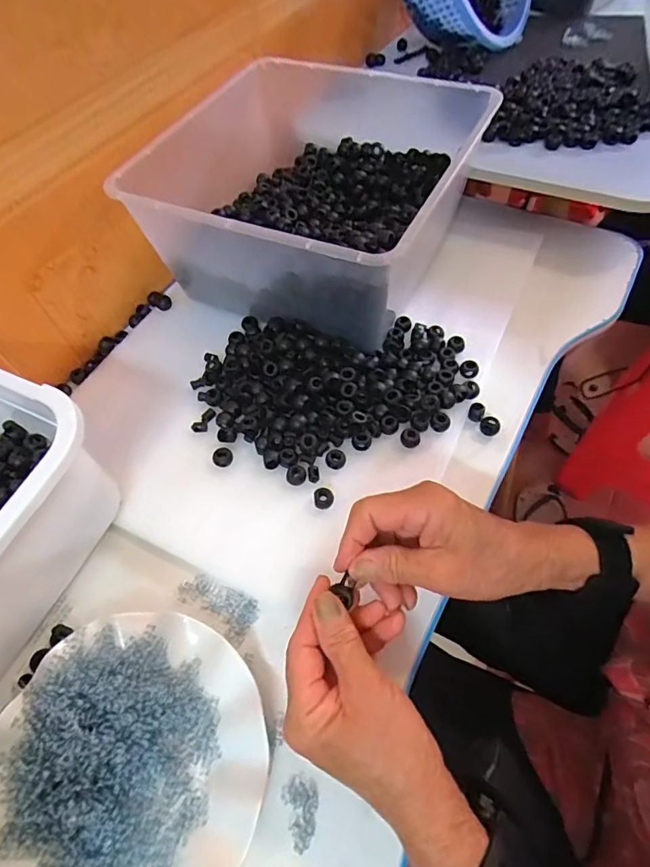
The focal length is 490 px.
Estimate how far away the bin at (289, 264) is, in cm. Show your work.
Edge pixels: (106, 180), (429, 267)
Actual size ≈ 36.1 cm
Apparent size = √((429 - 106)² + (267 - 180)²) = 335 px
Distance from the camera = focal length · actual size / apparent size = 490 · 36.1 / 335 = 52.8 cm
